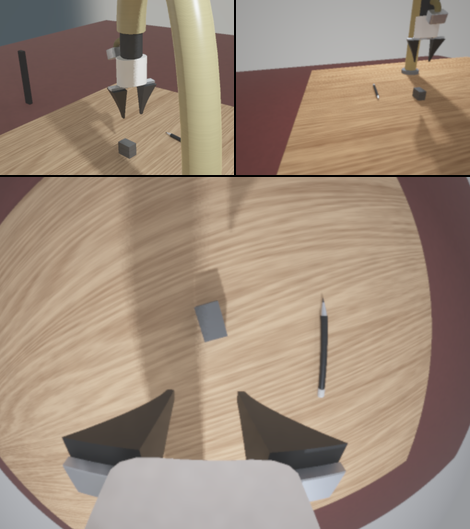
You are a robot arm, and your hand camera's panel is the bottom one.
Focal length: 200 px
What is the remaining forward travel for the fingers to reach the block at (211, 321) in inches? approximately 3.4 inches
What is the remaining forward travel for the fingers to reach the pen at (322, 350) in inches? approximately 4.2 inches
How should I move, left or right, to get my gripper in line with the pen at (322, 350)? right
